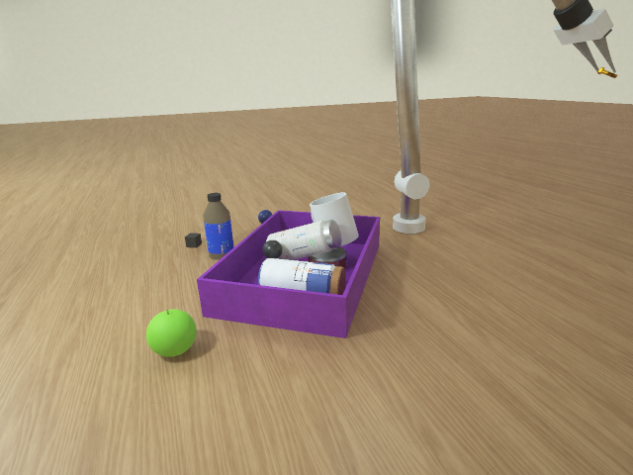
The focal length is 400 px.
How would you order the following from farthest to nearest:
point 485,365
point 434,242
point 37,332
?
point 434,242 > point 37,332 > point 485,365

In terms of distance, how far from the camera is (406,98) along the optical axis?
917 mm

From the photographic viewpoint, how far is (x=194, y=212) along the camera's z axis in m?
1.261

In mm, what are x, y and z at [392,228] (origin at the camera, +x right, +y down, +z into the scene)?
(205, -26, 1081)

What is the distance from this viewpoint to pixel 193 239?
0.987 metres

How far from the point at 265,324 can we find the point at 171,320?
15.6 centimetres

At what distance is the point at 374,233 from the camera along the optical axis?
86.8 centimetres

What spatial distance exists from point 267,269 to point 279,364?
0.196 meters

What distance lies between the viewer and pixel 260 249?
35.94 inches

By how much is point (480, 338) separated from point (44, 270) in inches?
36.24

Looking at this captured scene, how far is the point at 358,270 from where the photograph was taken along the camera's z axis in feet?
2.307

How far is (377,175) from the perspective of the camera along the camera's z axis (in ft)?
5.360

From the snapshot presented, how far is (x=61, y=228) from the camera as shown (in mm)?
1161

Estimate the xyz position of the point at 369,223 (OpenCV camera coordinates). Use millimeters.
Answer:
(126, -34, 952)

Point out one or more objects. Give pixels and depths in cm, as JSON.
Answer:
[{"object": "jar", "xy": [308, 239], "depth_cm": 78.6}, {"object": "bottle", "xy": [218, 228], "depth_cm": 89.7}, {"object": "ball", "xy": [272, 249], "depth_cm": 77.6}]

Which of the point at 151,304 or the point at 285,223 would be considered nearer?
the point at 151,304

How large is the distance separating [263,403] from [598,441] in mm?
393

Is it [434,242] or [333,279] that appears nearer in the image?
[333,279]
